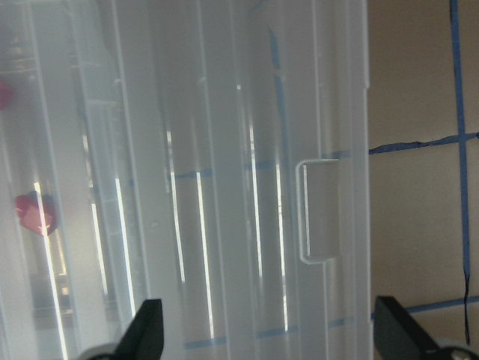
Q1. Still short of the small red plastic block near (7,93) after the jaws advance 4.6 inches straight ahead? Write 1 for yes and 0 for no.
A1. 1

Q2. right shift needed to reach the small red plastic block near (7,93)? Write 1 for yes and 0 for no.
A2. 0

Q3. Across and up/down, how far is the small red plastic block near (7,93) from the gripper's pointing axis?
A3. left 11.7 inches, then up 5.5 inches

